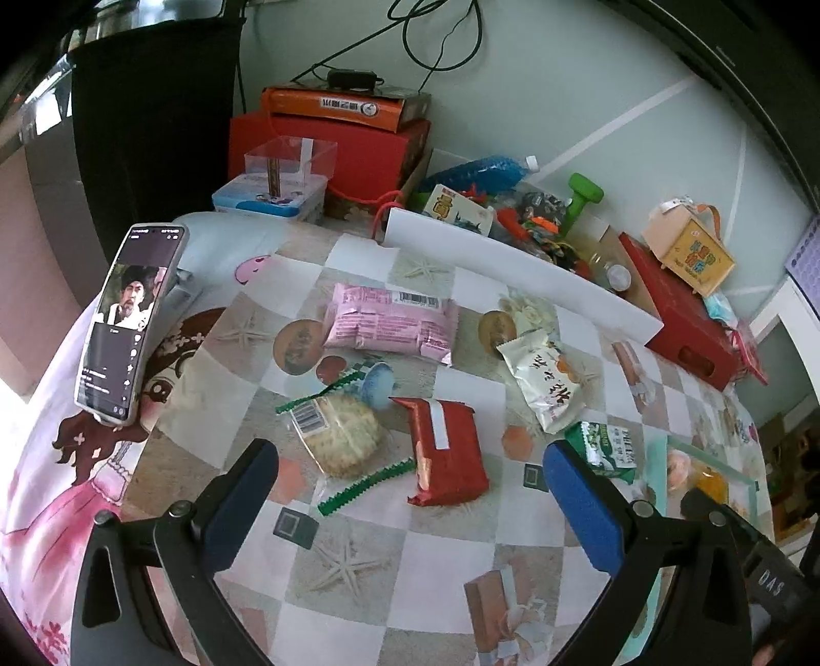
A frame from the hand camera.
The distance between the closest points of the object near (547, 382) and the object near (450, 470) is 0.07 m.
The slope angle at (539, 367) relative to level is 10 degrees.
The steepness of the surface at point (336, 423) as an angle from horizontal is 4 degrees.
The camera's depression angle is 49 degrees.
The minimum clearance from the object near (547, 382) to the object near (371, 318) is 0.04 m.
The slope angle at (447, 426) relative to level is 3 degrees.
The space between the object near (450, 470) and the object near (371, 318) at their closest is 0.04 m.
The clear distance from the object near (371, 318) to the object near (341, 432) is 0.04 m.
